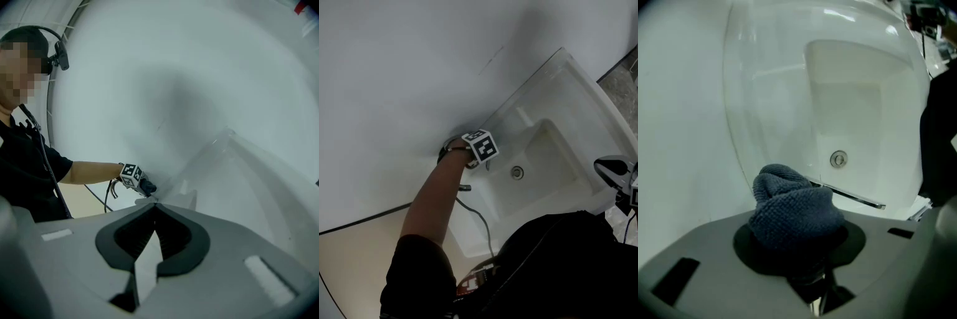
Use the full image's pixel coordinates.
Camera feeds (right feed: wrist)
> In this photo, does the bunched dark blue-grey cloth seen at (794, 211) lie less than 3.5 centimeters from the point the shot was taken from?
no
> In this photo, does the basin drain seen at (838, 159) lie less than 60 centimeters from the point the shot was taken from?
yes
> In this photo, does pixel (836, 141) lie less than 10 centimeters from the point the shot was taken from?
no
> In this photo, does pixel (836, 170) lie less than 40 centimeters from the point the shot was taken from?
yes
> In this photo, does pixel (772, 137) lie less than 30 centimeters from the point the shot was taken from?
yes
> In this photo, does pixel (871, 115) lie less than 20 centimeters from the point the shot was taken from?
no
